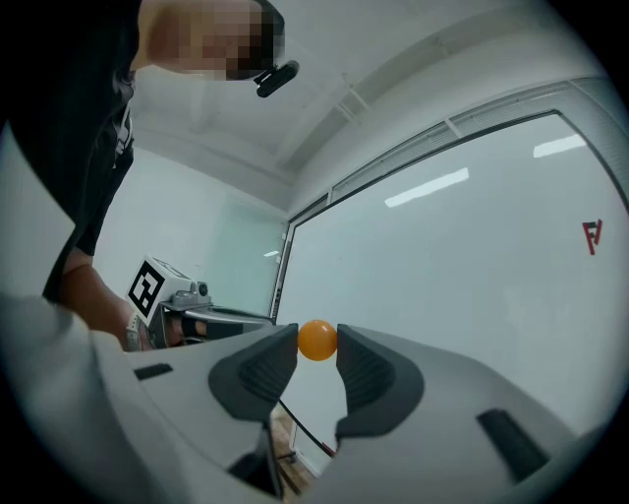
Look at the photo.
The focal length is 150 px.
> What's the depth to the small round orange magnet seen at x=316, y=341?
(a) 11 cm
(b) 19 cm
a
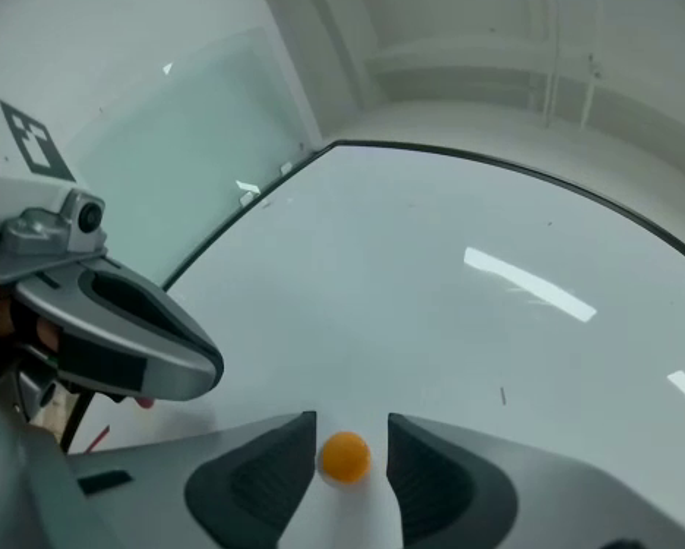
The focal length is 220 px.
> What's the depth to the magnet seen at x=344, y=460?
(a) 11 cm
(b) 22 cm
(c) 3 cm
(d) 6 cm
a
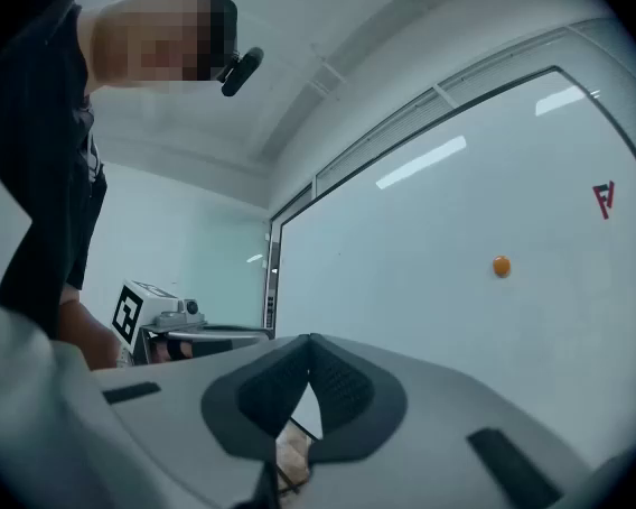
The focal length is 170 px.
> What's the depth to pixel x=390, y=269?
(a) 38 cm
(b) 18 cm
a
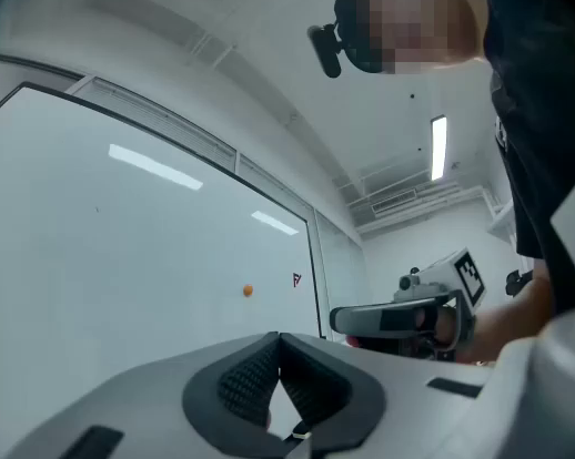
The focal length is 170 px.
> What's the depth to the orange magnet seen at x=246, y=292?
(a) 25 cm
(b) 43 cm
b
